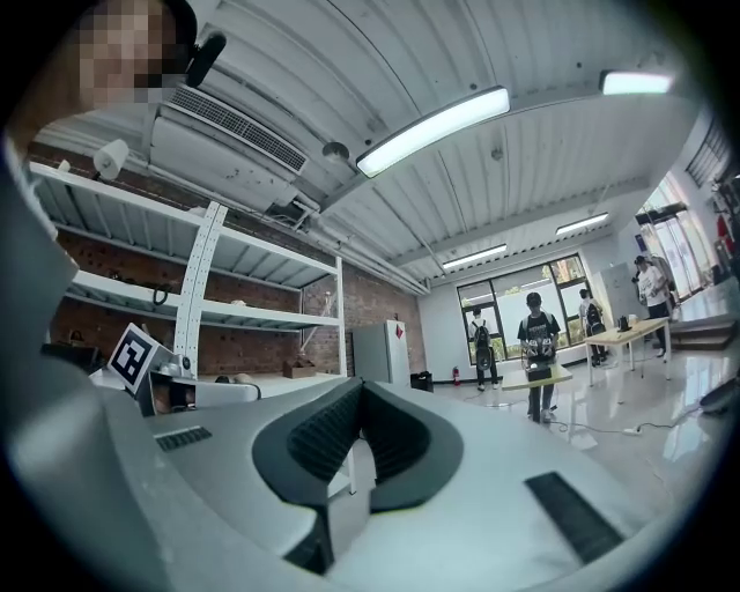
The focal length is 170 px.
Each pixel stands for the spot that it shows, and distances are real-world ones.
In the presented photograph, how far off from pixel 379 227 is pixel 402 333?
157.6 cm

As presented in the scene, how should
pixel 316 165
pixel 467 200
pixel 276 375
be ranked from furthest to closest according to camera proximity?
pixel 467 200, pixel 316 165, pixel 276 375

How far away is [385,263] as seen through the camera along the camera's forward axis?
2789 millimetres

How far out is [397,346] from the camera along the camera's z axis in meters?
2.080

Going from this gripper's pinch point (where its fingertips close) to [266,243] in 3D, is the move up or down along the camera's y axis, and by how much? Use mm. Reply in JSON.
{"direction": "up", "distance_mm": 370}

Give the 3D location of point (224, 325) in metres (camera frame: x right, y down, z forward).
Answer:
(-1.098, 0.238, 1.122)

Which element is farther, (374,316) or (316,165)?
(374,316)

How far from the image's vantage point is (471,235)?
261.6cm

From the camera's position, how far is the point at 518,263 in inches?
143.08

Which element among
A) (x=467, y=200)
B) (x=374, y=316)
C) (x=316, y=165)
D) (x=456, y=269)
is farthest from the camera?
(x=456, y=269)

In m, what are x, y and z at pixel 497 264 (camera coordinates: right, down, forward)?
(3.328, -0.779, 3.818)

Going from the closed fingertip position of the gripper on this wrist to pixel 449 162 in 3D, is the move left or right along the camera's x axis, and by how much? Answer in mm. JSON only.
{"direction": "right", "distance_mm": 873}

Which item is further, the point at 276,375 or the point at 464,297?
the point at 464,297

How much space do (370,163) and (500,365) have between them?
477.2 centimetres

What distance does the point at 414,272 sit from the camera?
427.3 centimetres

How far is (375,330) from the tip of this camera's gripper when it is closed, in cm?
203.1

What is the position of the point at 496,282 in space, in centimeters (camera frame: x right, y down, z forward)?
(346.6, -32.2, 405.2)

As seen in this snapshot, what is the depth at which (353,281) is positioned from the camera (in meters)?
2.693

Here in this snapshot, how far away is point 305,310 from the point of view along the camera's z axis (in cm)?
186.8

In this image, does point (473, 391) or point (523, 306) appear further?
point (523, 306)

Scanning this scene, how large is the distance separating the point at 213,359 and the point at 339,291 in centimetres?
113.3

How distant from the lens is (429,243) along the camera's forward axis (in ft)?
9.932

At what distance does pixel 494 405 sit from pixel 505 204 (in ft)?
10.161

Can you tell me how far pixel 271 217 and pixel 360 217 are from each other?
1.163 metres

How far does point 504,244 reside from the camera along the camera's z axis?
8.042ft

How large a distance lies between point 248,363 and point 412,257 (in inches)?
118.02

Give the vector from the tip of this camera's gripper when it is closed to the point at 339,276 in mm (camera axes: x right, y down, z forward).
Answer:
(-224, -201, 1330)
